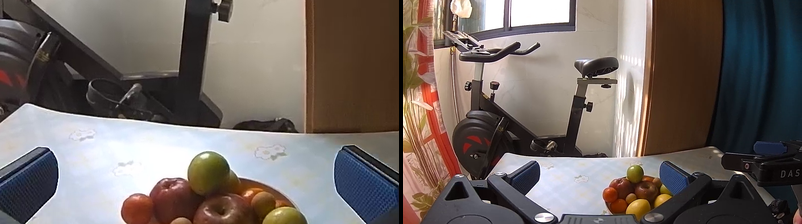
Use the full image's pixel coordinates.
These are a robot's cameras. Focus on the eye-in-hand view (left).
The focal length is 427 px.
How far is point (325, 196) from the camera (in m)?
0.482
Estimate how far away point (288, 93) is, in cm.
131.1
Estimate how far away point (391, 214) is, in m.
0.072
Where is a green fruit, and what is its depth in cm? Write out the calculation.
Position in the image: (207, 171)
Opposite edges: (191, 187), (222, 157)
Span in the image = sqrt((222 - 191)^2 + (187 - 157)^2) = 43 px
Real span: about 4.6 cm
Depth = focal length * real span / span in the image = 427 * 4.6 / 43 = 45.7 cm
